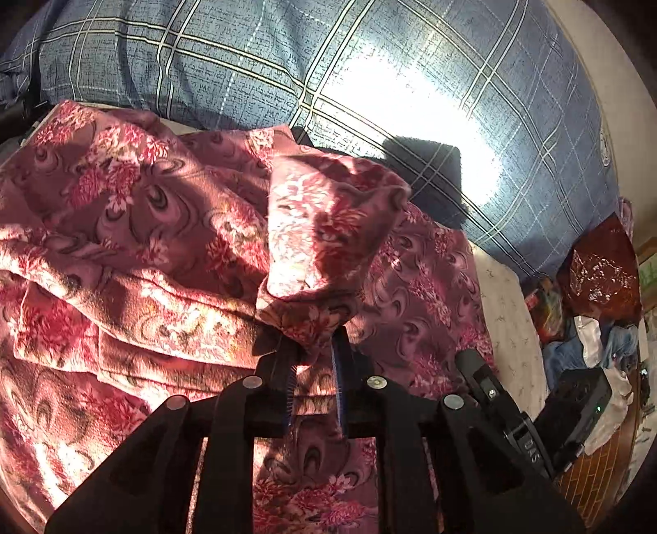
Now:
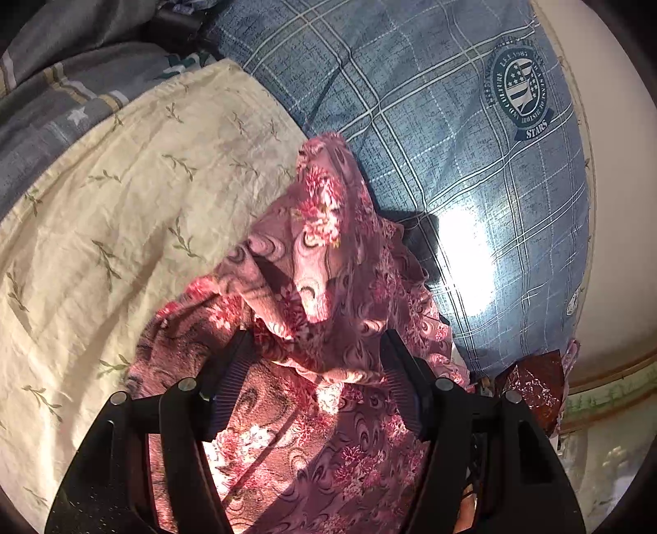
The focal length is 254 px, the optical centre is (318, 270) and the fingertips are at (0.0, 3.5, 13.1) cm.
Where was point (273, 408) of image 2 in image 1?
[69, 423]
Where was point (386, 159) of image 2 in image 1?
[217, 69]
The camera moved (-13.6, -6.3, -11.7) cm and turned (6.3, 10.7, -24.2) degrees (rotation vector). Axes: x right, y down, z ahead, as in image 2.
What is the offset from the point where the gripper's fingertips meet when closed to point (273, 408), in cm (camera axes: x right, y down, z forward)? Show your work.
Same point in image 1: (69, 423)
Lens distortion: too large to triangulate
Depth by eye ≈ 12.8 cm
Right of the camera ≈ -2.6 cm
Down from the camera ≈ 7.9 cm
From the fingertips = (right, down, depth) − fingertips = (-2.6, 7.9, 12.8) − (0.0, 3.5, 13.1) = (-2.6, 4.4, -0.3) cm
Is that point where the fingertips would close? no
